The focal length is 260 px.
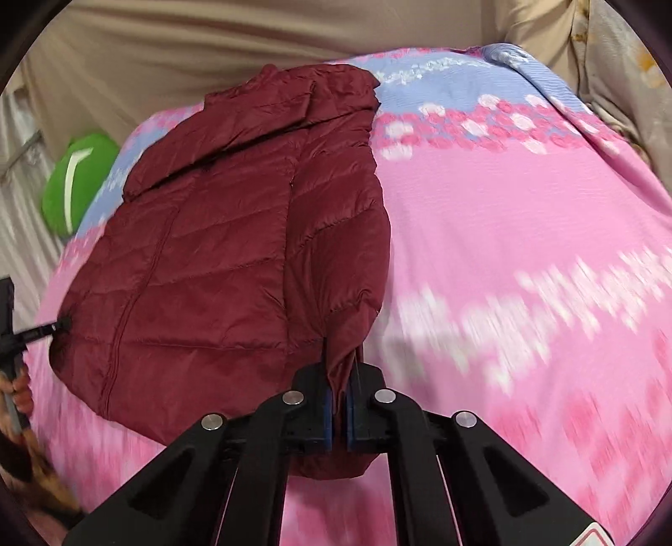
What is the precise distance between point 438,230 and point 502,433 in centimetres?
14.7

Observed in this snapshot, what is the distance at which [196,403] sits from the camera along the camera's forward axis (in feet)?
0.47

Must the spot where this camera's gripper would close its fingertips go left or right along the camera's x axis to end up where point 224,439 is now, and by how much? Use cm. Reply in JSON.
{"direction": "left", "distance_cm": 3.4}

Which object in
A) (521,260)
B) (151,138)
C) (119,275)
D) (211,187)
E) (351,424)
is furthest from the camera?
(151,138)

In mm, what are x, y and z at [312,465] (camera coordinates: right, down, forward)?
(-12, 82, 95)

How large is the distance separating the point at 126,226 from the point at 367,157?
373 millimetres

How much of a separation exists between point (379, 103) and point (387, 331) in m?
0.34

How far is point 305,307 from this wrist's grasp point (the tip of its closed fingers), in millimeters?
45

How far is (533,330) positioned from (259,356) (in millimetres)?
176

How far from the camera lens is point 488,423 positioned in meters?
0.11

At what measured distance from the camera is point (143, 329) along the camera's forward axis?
0.18 m

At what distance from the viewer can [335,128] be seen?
0.29m

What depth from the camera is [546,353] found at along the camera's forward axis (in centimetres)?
11.5

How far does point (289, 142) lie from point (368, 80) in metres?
0.19

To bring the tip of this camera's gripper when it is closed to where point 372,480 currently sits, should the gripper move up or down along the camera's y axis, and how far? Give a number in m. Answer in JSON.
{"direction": "down", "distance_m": 0.066}

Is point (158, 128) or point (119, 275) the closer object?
point (119, 275)

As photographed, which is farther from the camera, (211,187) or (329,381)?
(211,187)

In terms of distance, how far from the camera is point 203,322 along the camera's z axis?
0.581 ft

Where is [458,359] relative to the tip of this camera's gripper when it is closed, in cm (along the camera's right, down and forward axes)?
(6.7, 0.7, 0.2)

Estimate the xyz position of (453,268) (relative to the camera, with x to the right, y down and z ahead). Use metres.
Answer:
(0.078, -0.010, 0.163)

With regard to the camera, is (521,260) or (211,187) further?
(211,187)

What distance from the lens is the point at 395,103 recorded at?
12.15 inches

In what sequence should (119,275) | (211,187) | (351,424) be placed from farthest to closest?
(211,187), (119,275), (351,424)

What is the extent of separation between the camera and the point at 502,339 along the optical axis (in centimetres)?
12.9

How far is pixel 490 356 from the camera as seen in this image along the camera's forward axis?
4.97 inches

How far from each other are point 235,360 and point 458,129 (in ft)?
1.12

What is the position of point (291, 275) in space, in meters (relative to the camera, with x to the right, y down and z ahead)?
(-0.033, -0.005, 0.182)
